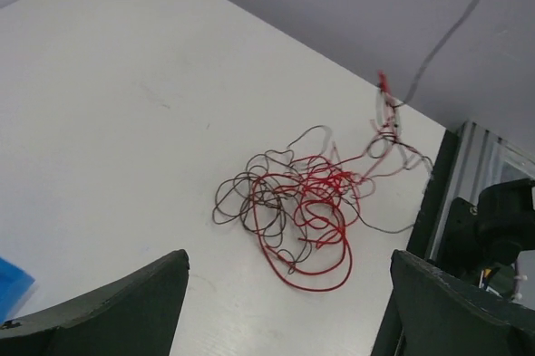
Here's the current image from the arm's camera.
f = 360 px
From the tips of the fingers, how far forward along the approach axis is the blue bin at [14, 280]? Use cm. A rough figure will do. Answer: 8 centimeters
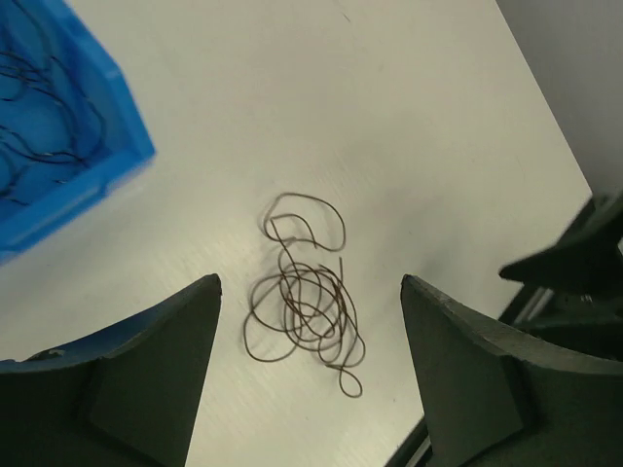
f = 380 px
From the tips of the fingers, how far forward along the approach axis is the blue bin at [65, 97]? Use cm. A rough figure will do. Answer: 17 centimeters
